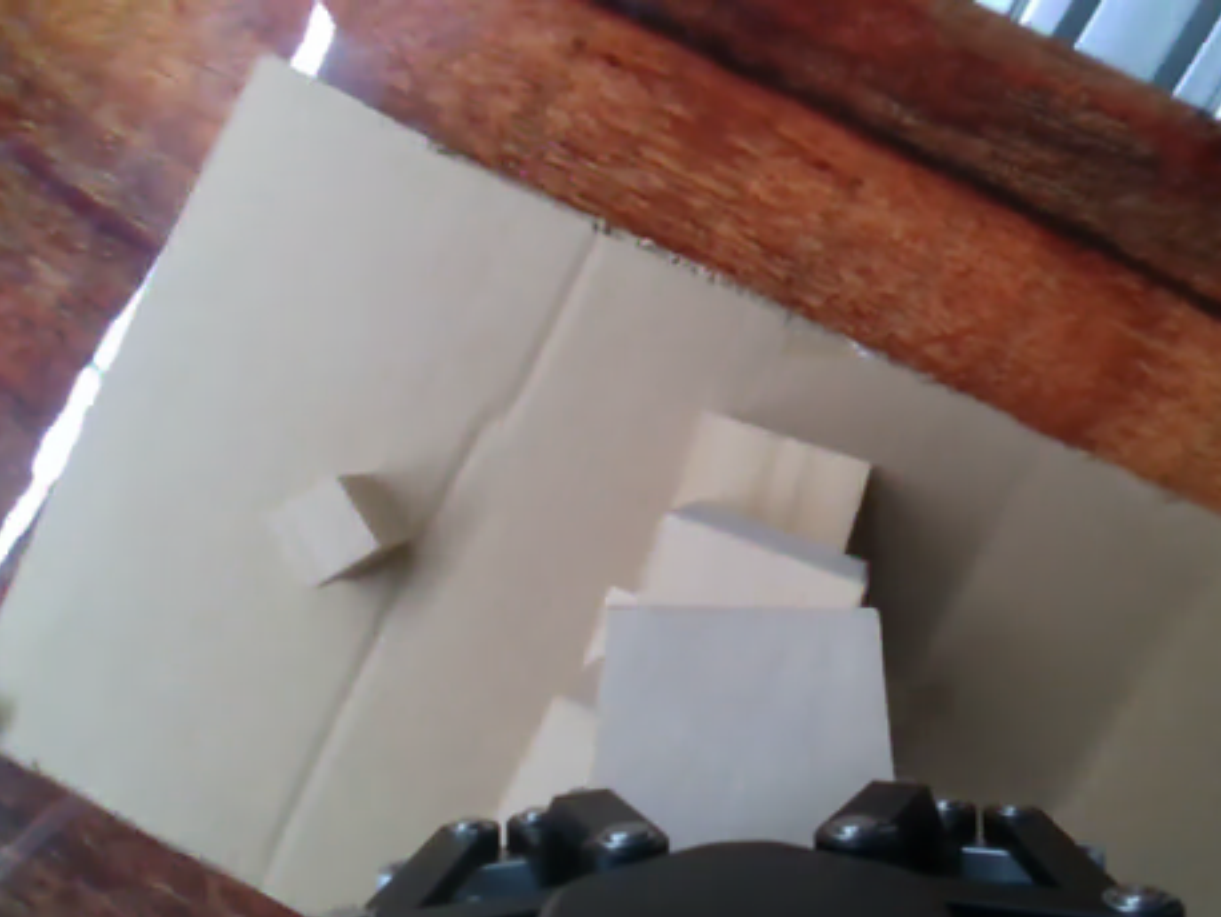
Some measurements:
[request] which direction does the plain pale wooden cube at column 337, row 523 need to be dragged to reach the block at column 787, row 481, right or left?
A) left
B) right
[reply] B)
[request] Is the plain pale wooden cube at column 337, row 523 more than 0.09 metres wide?
A) No
B) Yes
[reply] A)
